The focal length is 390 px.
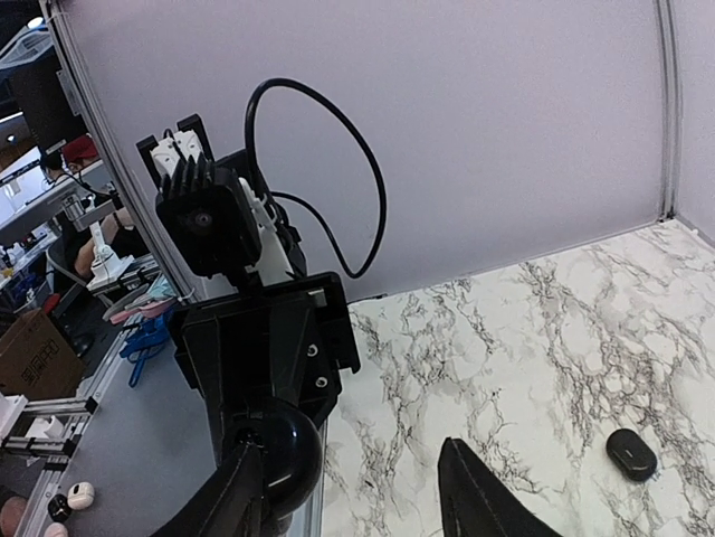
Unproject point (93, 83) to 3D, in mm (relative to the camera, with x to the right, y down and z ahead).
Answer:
(-446, -319, 520)

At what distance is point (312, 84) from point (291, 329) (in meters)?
0.474

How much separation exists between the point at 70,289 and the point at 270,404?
3.578 meters

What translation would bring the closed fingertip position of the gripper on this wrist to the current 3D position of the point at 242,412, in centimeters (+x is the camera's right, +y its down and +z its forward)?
(-4.5, 1.0, 5.7)

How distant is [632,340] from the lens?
410 mm

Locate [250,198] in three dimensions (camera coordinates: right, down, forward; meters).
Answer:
(-0.045, -0.031, 0.173)

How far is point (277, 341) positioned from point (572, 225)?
2.233 feet

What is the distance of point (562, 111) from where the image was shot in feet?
1.799

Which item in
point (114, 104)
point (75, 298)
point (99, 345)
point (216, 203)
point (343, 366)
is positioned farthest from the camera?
point (75, 298)

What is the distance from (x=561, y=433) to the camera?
0.354 meters

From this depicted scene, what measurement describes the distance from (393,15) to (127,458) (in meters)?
0.797

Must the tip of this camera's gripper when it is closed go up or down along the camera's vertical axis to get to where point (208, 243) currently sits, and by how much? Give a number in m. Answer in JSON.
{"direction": "up", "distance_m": 0.062}

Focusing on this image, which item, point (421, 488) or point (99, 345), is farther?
point (99, 345)

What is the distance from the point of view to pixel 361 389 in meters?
0.509

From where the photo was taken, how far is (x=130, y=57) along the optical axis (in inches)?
19.84

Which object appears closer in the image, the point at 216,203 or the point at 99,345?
the point at 216,203

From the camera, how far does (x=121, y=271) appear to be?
116.3 centimetres

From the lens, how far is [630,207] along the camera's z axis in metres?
0.634

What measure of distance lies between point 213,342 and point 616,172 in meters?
0.749

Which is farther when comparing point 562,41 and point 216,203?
point 562,41

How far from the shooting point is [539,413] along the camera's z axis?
0.386 m

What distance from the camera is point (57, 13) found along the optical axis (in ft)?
1.406

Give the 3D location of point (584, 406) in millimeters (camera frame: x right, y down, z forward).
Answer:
(274, 163, 368)

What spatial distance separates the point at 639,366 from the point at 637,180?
16.96 inches

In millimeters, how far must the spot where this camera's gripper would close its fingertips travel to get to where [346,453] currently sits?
376

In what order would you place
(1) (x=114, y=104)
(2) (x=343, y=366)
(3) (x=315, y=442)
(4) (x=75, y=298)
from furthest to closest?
(4) (x=75, y=298)
(1) (x=114, y=104)
(2) (x=343, y=366)
(3) (x=315, y=442)

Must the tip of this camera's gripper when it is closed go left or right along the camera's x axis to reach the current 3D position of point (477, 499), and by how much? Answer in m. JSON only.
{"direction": "right", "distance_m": 0.025}
